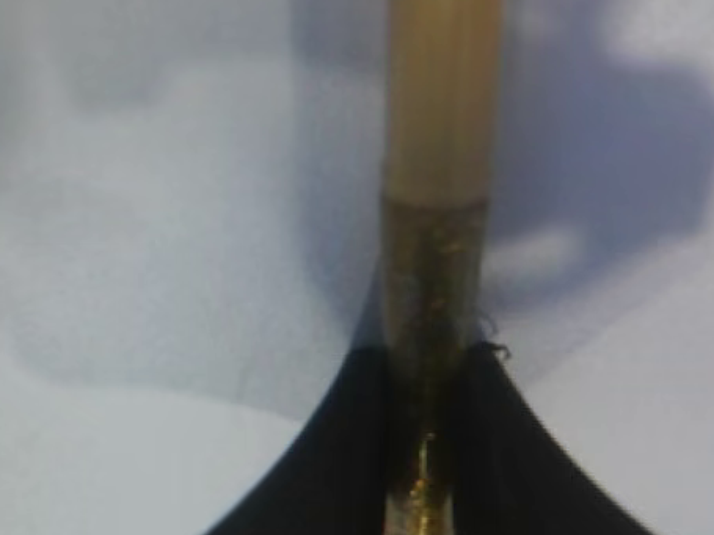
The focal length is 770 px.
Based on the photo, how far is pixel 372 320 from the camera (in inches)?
4.60

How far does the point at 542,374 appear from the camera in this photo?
123mm

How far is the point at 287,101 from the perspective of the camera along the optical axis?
0.322 feet

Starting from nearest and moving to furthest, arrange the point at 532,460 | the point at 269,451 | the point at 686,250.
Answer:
the point at 532,460
the point at 686,250
the point at 269,451

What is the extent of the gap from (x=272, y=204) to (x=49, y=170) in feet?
0.095

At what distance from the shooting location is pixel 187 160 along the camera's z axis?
103 millimetres

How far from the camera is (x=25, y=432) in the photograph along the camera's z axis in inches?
5.06

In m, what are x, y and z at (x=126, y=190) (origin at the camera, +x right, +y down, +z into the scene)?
(-0.031, -0.010, 0.105)

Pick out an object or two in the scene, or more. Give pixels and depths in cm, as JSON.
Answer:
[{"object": "pen", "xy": [438, 134], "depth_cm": 9.4}]

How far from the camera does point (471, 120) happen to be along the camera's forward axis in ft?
0.307

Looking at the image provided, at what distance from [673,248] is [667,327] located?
14mm

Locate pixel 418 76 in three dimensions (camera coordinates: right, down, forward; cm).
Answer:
(0.7, -2.3, 9.1)

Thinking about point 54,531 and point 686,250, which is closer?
point 686,250

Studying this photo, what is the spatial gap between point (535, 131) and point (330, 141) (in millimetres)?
27

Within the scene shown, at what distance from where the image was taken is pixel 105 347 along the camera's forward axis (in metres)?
0.119

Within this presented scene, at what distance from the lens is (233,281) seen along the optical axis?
11.3 cm

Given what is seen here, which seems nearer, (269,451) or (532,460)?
(532,460)
